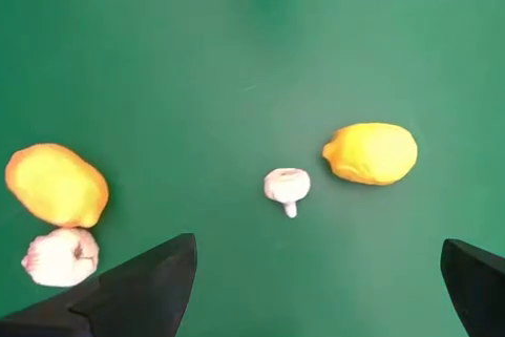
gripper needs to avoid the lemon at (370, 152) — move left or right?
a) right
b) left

b

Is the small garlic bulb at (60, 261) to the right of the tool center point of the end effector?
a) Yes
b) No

b

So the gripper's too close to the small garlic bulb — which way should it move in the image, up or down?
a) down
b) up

b

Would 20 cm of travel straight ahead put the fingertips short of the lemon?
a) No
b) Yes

a

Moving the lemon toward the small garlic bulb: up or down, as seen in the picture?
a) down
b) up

a

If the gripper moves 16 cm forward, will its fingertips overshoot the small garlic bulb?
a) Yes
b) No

a

